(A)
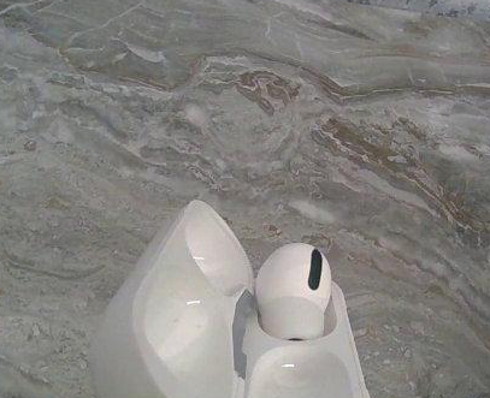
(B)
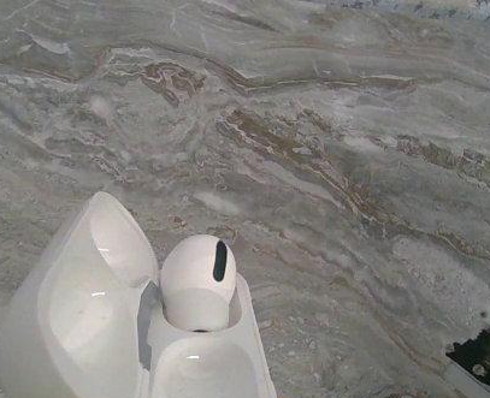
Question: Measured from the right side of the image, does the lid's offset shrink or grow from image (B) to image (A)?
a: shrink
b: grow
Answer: a

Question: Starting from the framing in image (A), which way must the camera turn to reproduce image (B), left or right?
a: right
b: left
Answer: a

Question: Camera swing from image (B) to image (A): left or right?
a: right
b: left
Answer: b

